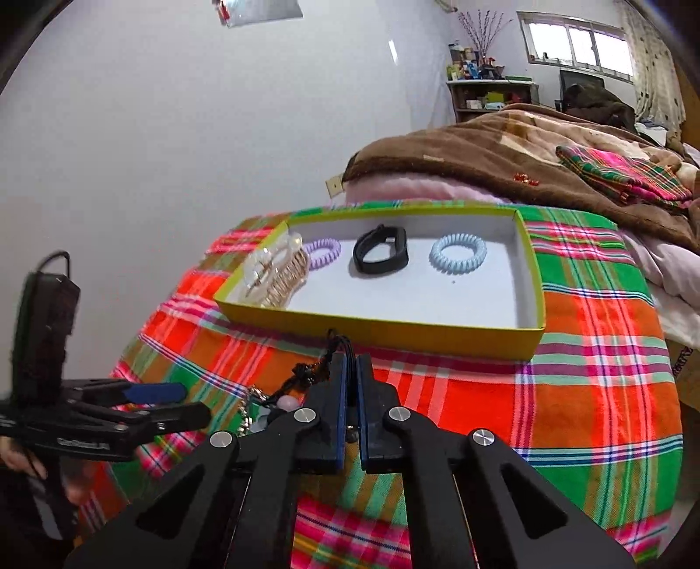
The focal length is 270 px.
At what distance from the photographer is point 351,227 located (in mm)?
309

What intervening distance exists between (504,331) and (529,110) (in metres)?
1.685

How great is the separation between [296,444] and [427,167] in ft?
1.564

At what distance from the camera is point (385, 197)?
49.5 cm

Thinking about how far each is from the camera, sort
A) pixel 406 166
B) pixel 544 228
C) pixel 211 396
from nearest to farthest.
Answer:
pixel 211 396, pixel 544 228, pixel 406 166

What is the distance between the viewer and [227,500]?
0.048 meters

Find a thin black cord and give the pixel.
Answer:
[339,346]

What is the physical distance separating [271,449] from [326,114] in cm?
134.3

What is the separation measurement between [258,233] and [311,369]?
301mm

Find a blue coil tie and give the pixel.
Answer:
(457, 254)

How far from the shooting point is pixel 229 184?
907 mm

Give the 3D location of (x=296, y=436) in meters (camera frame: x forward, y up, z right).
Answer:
(0.068, -0.040, -0.015)

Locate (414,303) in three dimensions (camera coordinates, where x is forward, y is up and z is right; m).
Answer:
(0.212, -0.008, 0.053)

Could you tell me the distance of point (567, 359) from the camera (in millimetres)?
132

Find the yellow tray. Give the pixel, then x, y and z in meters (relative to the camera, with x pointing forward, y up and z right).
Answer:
(394, 326), at (0.167, -0.021, 0.029)

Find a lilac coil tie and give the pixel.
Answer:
(324, 254)

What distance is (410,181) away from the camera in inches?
17.76

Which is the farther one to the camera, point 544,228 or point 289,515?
point 544,228

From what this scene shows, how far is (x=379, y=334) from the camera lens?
0.585 feet

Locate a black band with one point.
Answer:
(381, 250)

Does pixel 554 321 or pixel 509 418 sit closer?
pixel 509 418

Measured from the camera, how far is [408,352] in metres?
0.181
